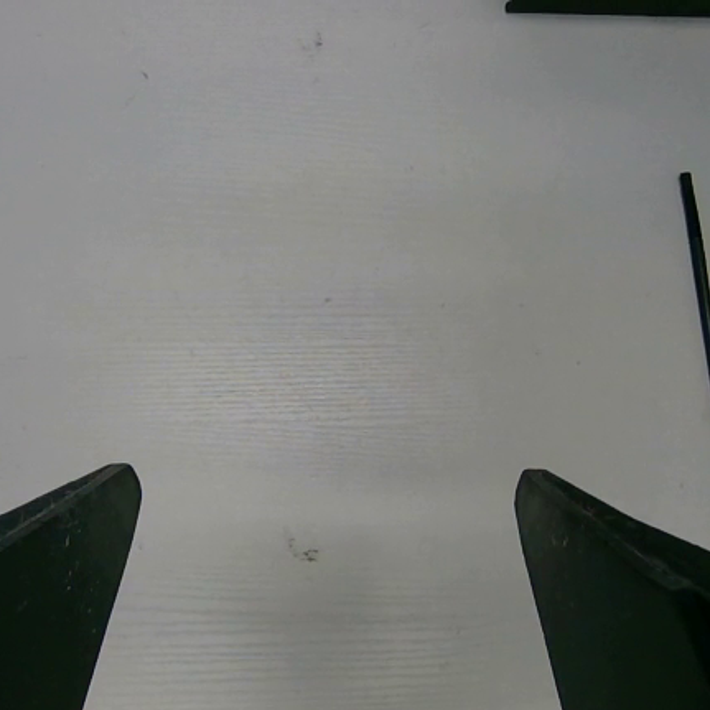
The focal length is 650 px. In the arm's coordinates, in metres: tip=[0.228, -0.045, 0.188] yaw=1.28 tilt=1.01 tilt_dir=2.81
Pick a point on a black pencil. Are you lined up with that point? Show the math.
Black pencil: pixel (705, 322)
Spot straight below the gripper: (320, 485)
Offset right in the image ≈ 0.203 m
Offset up in the image ≈ 0.086 m
Image right, in the arm's axes = (cos(yaw), sin(yaw)) = (cos(1.28), sin(1.28)) = (0.287, 0.958)
Image up, in the arm's axes = (-sin(yaw), cos(yaw)) = (-0.958, 0.287)
Move = offset right × image right + offset up × image up = 0.203 × (0.287, 0.958) + 0.086 × (-0.958, 0.287) = (-0.024, 0.219) m
New position = tip + move = (0.228, -0.045) + (-0.024, 0.219) = (0.204, 0.174) m
Length of the move = √((-0.024)² + 0.219²) = 0.220 m
Lined up (within 0.02 m)? 0.220 ≥ 0.02, so no
